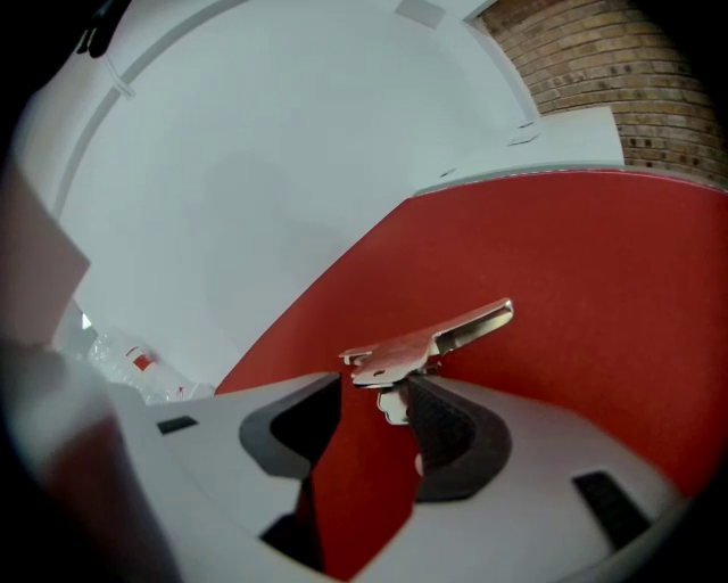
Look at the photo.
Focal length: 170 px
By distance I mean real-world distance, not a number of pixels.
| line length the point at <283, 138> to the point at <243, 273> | 463 millimetres |
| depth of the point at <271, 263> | 526 millimetres |
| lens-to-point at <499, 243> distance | 172 millimetres |
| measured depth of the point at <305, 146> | 440 millimetres |
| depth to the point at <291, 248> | 535 millimetres |
